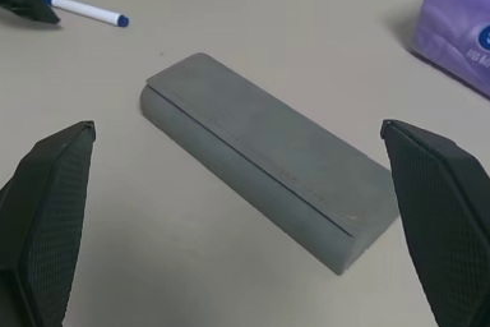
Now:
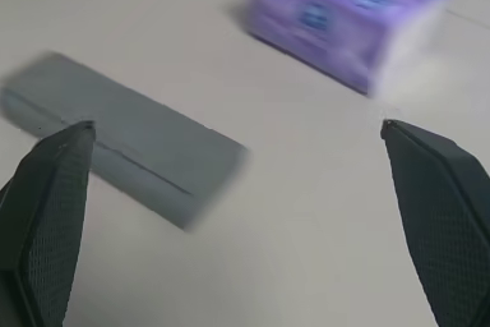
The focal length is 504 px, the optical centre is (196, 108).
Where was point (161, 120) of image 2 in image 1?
[318, 143]
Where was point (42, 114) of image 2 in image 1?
[186, 118]
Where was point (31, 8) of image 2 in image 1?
[177, 4]
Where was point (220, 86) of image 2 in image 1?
[377, 108]
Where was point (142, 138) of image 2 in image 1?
[296, 161]
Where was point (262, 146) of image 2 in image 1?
hidden
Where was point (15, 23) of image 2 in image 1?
[162, 19]
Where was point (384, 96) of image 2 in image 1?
out of view
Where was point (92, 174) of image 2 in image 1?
[235, 191]
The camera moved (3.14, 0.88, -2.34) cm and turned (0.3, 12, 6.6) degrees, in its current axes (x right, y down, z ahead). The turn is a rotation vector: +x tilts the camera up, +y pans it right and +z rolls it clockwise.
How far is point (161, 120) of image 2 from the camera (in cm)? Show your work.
Same point in image 1: (318, 143)
Lens distortion: small
Without the rotation = (318, 143) rotated by (-0.3, -12, -6.6) degrees = (214, 137)
Parallax in x = 214 - 161 = 53 px
Pixels from centre = 214 - 196 = 18 px
Depth = (focal length * move right - pixels from centre * move ahead) / parallax = (504 * 3.14 - 18 * (-2.34)) / 53 = (1582.56 - (-42.12)) / 53 = 1624.68 / 53 = 30.7 cm
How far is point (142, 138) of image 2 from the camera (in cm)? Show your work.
Same point in image 1: (296, 161)
Lens distortion: small
Without the rotation = (296, 161) rotated by (-0.3, -12, -6.6) degrees = (195, 157)
Parallax in x = 195 - 142 = 53 px
Pixels from centre = 195 - 196 = -1 px
Depth = (focal length * move right - pixels from centre * move ahead) / parallax = (504 * 3.14 - (-1) * (-2.34)) / 53 = (1582.56 - 2.34) / 53 = 1580.22 / 53 = 29.8 cm
